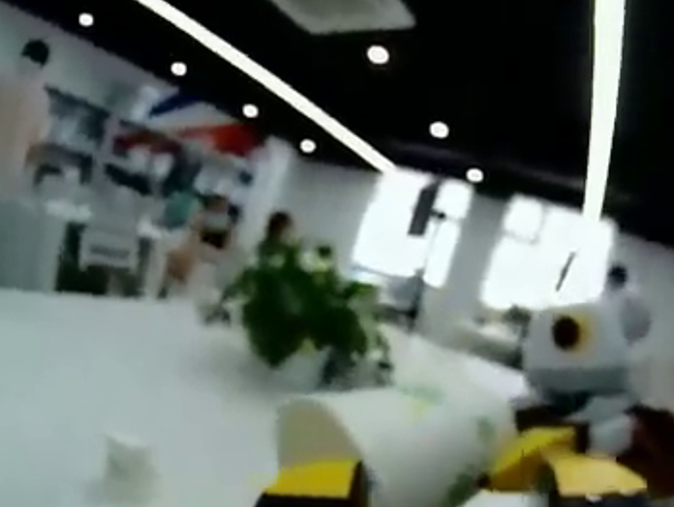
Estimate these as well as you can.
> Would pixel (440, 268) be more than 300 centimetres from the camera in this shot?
yes
